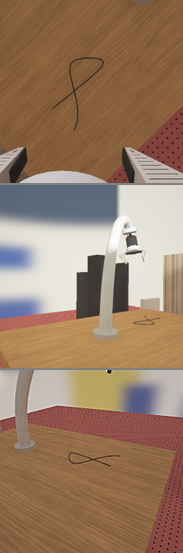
**Does the spot at pixel 124,10 appear deeper in the image than the spot at pixel 177,164?**
No

**What's the camera's distance to the spot at pixel 181,69? Measure in cm. Tell me briefly.**
I'd estimate 41.6 cm.

**Is the spot at pixel 18,144 less than 21 cm away from where the picture was taken?**
No

**What distance is the spot at pixel 19,45 from the camera at? Measure in cm. Tell me briefly.**
It's about 46.7 cm away.

**Give me the direct distance from the spot at pixel 108,108 to the spot at pixel 124,10. Measure in cm. Tell me briefly.**
I get 25.8 cm.

**So how far away from us is the spot at pixel 144,107 in this picture? Measure in cm. Tell me briefly.**
41.5 cm.

**So how far away from us is the spot at pixel 108,108 in this picture? Measure in cm. Tell me briefly.**
I'd say 42.4 cm.

